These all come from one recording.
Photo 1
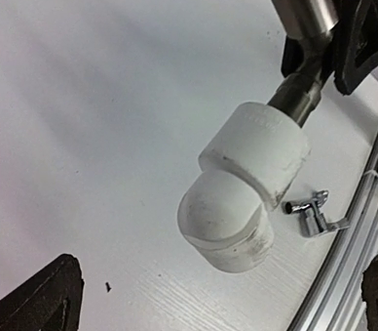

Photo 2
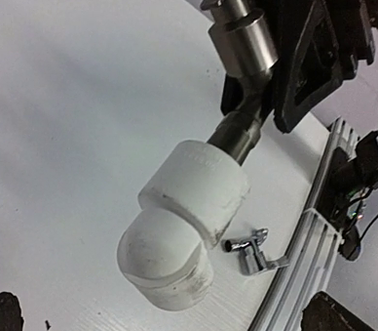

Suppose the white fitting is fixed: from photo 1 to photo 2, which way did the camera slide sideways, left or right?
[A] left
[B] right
[B]
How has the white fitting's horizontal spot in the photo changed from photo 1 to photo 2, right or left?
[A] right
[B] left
[B]
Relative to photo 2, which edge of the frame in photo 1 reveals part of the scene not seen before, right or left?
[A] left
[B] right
[A]
